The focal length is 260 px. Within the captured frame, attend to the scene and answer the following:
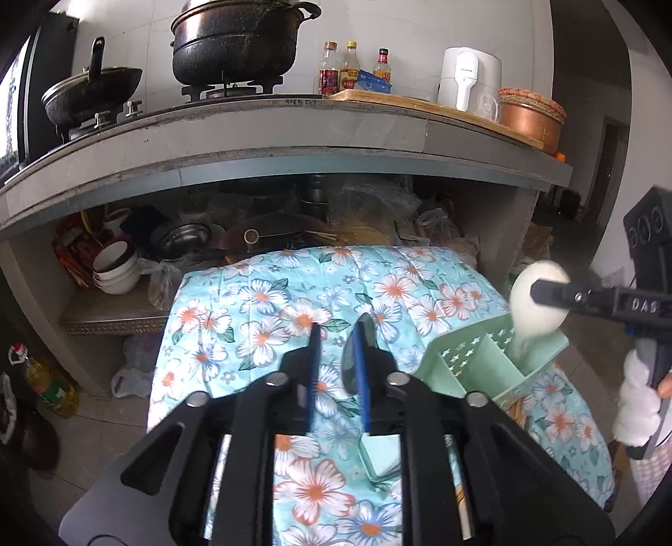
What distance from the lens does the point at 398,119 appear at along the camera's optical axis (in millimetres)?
327

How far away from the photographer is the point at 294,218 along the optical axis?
682 mm

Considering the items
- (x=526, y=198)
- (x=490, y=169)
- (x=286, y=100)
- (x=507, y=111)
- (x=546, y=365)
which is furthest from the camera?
(x=526, y=198)

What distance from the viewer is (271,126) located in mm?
288

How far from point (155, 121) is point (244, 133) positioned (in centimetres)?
12.9

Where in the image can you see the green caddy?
[483,357]

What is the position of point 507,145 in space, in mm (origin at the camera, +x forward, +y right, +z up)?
(396, 345, 246)

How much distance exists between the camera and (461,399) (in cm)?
6.8

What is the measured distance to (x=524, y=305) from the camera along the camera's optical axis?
0.154 meters

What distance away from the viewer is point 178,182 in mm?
327

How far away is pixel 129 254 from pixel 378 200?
647 mm

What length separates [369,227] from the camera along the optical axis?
66.6cm

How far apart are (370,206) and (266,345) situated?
0.402 meters

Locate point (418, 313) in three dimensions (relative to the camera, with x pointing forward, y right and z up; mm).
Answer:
(362, 118, -68)

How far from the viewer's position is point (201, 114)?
25.0cm

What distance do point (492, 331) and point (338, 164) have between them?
1.056 feet

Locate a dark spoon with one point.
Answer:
(348,360)

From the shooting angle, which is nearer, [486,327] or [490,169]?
[486,327]

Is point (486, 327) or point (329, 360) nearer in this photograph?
point (486, 327)
